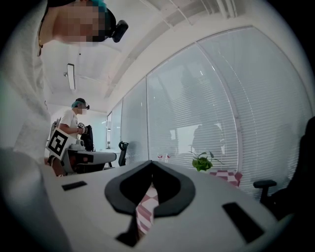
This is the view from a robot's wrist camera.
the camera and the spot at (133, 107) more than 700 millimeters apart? Yep
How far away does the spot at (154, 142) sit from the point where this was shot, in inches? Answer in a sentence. Seen from the camera, the spot at (154, 142) lies at a depth of 41.3 inches.
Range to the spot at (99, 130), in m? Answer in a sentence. The spot at (99, 130) has a depth from the camera of 2.988 meters.
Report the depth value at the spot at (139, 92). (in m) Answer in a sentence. From the viewpoint of this photo, the spot at (139, 92) is 1.431 meters away.
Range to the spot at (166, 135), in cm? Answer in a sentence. Relative to the camera, the spot at (166, 135) sits at a depth of 92.0 centimeters.
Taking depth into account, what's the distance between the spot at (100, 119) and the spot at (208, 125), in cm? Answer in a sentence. The straight-line distance between the spot at (100, 119) and the spot at (208, 125) is 397.9 centimeters.
